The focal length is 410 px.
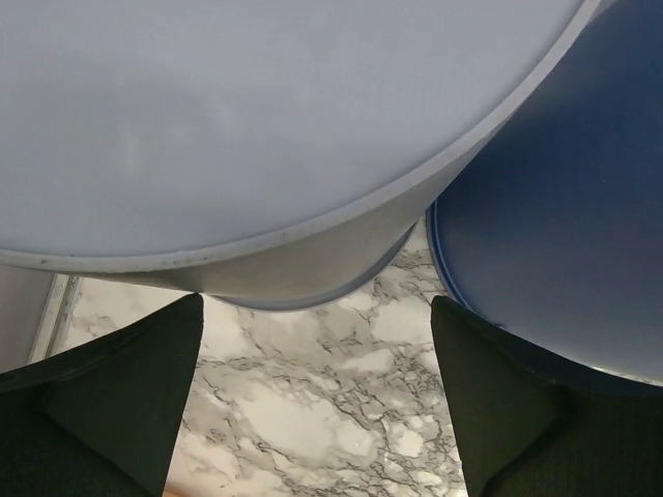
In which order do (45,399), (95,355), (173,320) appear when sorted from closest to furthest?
(45,399) → (95,355) → (173,320)

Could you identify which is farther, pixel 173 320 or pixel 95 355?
pixel 173 320

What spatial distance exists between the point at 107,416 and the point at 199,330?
5.9 cm

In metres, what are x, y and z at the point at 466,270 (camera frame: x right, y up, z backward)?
(0.097, -0.013, -0.298)

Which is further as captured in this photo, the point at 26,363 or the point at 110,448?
the point at 26,363

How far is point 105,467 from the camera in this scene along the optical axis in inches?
3.38

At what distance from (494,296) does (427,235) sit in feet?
0.267

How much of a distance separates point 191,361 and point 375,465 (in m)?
0.248

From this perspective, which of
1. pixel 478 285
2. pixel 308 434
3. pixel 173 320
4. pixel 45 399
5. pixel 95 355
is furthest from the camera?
pixel 308 434

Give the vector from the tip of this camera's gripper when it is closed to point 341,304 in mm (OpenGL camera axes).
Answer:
(12, -23, -185)

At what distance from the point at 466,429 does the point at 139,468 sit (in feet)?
0.280

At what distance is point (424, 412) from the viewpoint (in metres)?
0.331

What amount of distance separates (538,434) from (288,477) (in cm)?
30.3

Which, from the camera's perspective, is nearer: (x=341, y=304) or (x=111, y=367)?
(x=111, y=367)

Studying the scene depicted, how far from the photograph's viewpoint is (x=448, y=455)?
0.329m

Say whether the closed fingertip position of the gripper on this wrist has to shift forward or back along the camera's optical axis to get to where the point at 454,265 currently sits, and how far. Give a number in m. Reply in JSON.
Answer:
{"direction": "forward", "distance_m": 0.165}

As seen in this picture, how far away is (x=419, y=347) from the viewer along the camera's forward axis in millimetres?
334

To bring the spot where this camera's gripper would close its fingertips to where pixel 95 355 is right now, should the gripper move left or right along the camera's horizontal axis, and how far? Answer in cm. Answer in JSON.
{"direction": "left", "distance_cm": 4.6}

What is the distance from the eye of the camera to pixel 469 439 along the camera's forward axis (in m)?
0.107

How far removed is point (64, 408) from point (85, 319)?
0.300 meters

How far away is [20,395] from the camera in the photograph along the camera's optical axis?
0.063 m

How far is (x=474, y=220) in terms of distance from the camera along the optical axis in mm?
270

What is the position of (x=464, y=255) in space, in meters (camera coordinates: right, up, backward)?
(0.094, -0.001, -0.293)

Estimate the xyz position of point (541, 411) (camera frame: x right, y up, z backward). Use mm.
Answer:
(36, -28, -70)

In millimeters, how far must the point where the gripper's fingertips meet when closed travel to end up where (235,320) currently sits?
200

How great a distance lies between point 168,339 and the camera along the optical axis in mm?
117

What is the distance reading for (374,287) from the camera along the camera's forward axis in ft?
1.101
